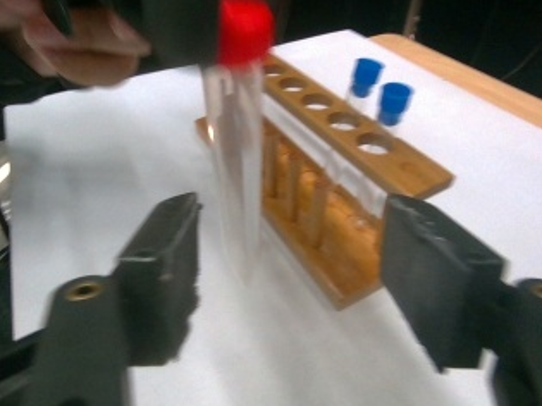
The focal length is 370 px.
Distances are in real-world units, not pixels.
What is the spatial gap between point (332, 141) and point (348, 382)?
0.469ft

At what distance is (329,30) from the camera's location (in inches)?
57.15

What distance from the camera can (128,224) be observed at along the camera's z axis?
0.298m

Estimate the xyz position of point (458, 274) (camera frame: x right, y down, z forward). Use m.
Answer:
(0.035, 0.013, 0.071)

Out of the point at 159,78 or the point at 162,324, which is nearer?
the point at 162,324

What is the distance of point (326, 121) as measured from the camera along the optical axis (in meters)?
0.249

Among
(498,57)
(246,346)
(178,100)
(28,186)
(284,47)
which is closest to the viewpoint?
(246,346)

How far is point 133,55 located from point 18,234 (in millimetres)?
207

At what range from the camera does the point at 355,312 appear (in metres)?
0.243

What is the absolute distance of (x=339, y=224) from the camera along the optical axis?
10.94 inches

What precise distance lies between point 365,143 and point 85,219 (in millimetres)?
228

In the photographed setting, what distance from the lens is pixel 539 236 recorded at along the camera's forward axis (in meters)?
0.291

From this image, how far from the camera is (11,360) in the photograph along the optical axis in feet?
0.202

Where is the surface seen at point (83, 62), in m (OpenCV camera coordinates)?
(-0.083, -0.062, 0.161)

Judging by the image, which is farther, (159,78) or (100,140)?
(159,78)

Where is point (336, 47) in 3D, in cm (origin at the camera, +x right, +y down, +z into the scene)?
(9.5, -22.8, 55.0)

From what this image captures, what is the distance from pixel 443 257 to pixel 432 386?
172 millimetres

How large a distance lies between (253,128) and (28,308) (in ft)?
0.747

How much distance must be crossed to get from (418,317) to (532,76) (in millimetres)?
1652

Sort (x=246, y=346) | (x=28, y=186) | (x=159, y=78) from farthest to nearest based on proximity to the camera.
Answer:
1. (x=159, y=78)
2. (x=28, y=186)
3. (x=246, y=346)

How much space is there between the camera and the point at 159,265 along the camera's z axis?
2.81 inches

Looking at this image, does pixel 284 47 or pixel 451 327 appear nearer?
pixel 451 327

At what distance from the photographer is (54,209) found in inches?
12.20
